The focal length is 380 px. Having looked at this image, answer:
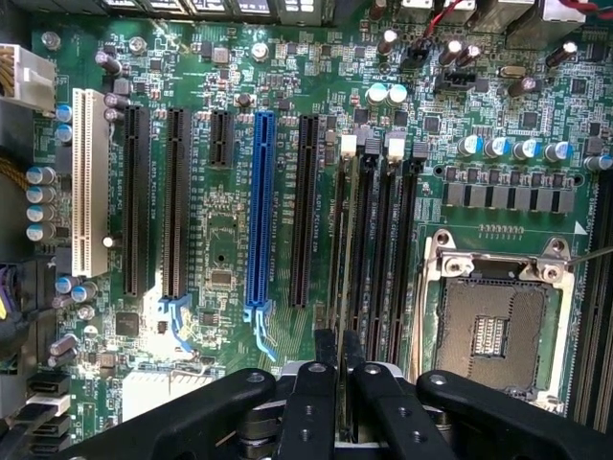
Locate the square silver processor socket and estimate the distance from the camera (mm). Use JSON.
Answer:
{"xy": [498, 321], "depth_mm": 184}

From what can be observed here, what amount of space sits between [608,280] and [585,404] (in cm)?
6.4

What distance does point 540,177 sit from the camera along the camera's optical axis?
17.8cm

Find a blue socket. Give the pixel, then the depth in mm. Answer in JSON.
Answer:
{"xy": [260, 205], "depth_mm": 174}

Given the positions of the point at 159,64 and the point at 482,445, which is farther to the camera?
the point at 159,64

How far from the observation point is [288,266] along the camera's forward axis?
18.7 cm

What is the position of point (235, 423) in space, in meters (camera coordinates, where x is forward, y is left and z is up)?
(0.094, 0.018, -0.047)

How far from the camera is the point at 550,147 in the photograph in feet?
0.573

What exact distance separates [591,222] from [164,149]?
0.686 ft

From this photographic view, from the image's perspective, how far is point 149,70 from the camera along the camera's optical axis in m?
0.178

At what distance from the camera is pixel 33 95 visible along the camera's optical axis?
16.5cm

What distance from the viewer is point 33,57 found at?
0.163m

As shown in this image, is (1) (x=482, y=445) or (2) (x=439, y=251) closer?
(1) (x=482, y=445)

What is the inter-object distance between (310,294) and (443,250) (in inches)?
2.66

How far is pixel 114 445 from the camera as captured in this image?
0.073 metres

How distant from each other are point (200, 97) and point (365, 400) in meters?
0.150

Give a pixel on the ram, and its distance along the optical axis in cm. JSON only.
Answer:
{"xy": [344, 251], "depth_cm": 18.2}

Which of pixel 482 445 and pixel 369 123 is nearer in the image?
pixel 482 445

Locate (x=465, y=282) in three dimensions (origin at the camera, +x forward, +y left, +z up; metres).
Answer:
(0.182, -0.078, -0.023)

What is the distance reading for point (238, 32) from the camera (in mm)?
175
